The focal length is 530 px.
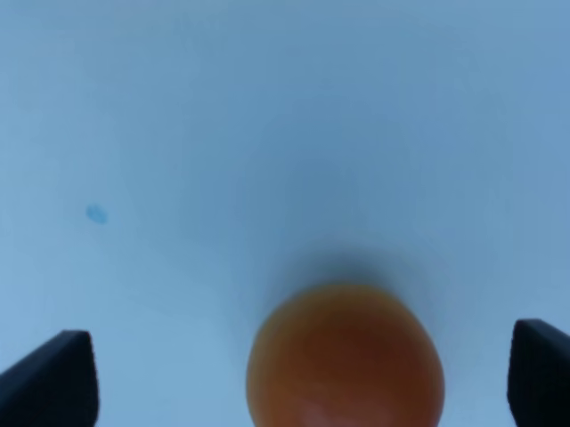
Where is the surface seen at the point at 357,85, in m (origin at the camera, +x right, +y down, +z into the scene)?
(0.027, -0.048, 0.197)

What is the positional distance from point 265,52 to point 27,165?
0.314ft

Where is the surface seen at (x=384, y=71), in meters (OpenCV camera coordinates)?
(0.037, -0.053, 0.197)

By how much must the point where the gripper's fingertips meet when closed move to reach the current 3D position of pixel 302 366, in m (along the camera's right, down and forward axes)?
(0.001, 0.017, 0.051)

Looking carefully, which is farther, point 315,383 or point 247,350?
point 247,350

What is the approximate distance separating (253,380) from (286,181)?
7.2 centimetres

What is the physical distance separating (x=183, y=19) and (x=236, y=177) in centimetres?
5.9

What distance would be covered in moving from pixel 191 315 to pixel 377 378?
78 millimetres

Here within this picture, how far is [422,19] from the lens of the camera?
195 millimetres

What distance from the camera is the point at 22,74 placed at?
19.2 centimetres

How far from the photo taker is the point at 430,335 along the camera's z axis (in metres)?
0.212

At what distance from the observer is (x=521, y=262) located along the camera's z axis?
0.687 ft

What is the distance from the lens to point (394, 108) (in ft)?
0.652

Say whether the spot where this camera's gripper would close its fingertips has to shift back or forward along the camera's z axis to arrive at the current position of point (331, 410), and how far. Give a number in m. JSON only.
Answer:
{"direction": "forward", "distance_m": 0.044}

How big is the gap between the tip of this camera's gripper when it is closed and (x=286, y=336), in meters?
0.062

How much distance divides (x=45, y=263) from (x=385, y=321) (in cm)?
12.6

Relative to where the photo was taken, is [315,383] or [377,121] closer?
[315,383]

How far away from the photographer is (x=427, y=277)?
0.209 m

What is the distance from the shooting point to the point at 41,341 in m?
0.207

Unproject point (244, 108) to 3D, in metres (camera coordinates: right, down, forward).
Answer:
(-0.014, -0.040, 0.197)

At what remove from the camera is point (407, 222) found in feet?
0.674

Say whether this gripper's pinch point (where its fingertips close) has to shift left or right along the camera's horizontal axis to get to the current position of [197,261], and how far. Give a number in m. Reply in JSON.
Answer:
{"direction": "left", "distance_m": 0.038}

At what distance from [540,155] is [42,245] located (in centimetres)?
18.9

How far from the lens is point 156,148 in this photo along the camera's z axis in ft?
0.648

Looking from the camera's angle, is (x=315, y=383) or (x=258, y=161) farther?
(x=258, y=161)
